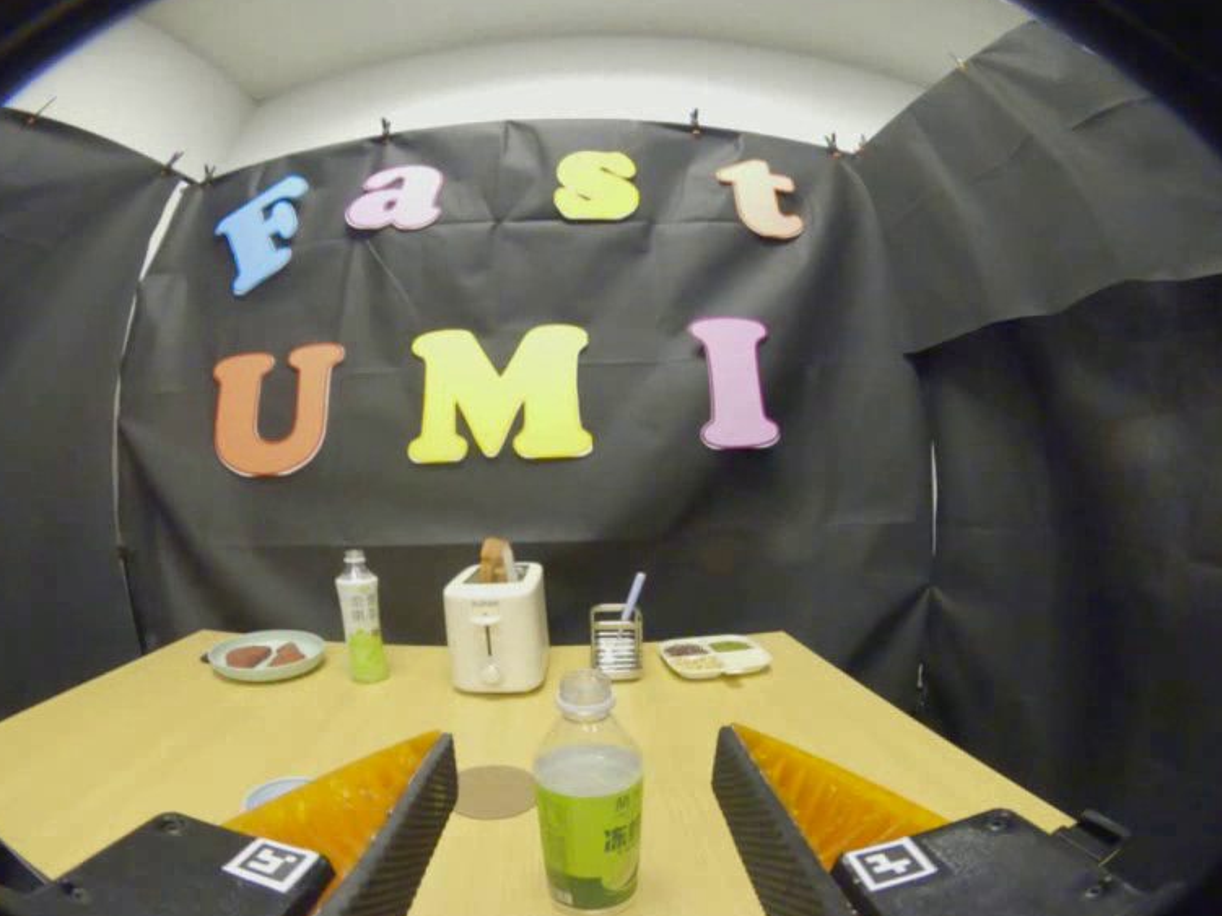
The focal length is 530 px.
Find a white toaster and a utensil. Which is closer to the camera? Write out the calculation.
White toaster: at (497, 627), depth: about 62.7 cm
Utensil: at (615, 640), depth: about 70.7 cm
Depths: 62.7 < 70.7
Answer: white toaster
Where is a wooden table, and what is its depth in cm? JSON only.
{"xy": [186, 724], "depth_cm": 43.3}
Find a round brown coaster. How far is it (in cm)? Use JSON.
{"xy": [495, 793], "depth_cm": 40.0}
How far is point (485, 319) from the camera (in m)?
0.926
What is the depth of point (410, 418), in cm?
91.5
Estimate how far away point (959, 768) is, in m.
0.333
